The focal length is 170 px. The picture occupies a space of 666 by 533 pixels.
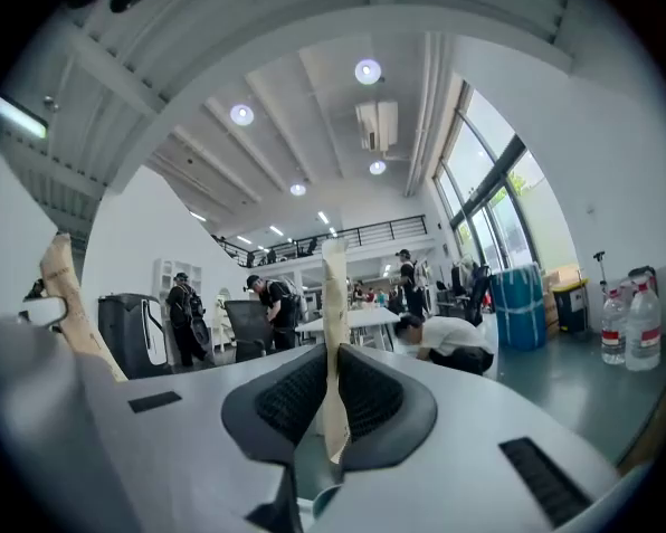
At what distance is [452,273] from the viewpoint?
13.255 feet

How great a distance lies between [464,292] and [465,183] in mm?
2720

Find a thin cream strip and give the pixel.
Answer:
(333, 282)

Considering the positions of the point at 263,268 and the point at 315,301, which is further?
the point at 263,268

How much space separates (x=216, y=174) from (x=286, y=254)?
426.2cm

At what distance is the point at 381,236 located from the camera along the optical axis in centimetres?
606.6

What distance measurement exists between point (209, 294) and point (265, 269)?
141.53 inches

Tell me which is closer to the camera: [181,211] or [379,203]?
[181,211]

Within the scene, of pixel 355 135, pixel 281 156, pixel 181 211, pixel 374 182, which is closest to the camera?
pixel 181 211

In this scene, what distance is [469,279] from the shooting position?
3.304m

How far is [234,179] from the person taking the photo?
5.443 metres

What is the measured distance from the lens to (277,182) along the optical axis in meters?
6.221

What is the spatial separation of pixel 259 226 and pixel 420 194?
671.0 cm

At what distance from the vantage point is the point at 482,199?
278.8cm

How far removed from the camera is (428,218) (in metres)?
5.474

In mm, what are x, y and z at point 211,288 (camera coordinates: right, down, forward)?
(-2798, 523, 3408)

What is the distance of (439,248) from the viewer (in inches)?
198.62

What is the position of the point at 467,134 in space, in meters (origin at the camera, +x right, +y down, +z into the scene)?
(3.024, -2.965, 2.559)
